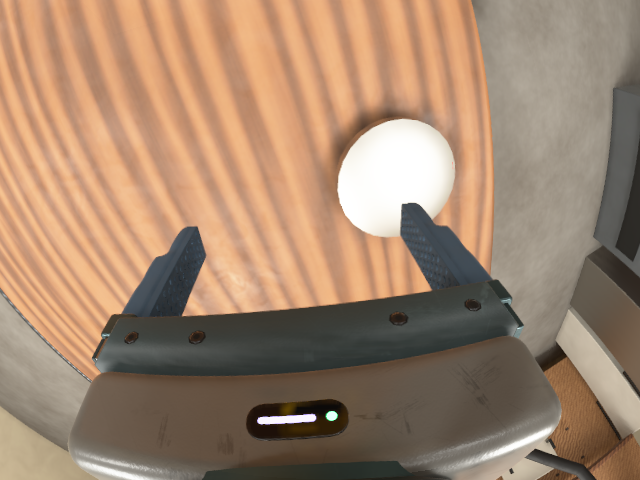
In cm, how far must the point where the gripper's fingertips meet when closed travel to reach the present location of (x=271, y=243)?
26.0

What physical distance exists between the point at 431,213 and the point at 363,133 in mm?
148

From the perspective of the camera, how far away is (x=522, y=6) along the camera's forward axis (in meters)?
0.864

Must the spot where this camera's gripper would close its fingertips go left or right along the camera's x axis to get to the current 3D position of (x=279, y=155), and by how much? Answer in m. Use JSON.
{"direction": "left", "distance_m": 0.038}

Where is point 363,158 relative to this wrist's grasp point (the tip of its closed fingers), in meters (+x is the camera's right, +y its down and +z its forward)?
(0.060, -0.087, 0.172)

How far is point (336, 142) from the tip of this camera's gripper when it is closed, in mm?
225

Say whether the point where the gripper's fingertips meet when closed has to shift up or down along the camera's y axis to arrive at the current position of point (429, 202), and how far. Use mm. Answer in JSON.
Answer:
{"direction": "up", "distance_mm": 44}

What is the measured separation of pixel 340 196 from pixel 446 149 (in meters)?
0.148

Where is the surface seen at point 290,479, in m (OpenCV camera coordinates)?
(-0.004, 0.036, 0.035)

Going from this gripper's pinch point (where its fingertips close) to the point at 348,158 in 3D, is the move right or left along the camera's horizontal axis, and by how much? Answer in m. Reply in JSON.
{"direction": "right", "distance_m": 0.043}

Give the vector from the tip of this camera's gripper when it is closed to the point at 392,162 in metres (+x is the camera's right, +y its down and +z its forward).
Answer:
(0.096, -0.085, 0.178)

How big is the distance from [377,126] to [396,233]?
5.86 inches

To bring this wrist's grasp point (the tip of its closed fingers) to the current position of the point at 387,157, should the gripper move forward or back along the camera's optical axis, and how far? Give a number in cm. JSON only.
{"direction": "forward", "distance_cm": 17.4}

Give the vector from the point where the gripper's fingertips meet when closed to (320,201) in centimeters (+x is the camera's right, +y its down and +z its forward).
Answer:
(1.1, -4.5, 23.1)

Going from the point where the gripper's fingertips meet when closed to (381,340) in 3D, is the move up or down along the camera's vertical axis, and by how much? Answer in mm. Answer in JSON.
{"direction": "down", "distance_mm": 28}

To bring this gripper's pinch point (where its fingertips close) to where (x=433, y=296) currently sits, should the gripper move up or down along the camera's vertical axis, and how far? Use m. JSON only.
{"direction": "down", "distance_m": 0.021}

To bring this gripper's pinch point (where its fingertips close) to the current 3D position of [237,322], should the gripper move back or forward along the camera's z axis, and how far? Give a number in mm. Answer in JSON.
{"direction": "back", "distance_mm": 89}

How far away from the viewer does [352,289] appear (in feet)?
1.599

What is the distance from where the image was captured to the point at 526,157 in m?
1.290

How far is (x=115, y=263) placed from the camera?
0.391 meters
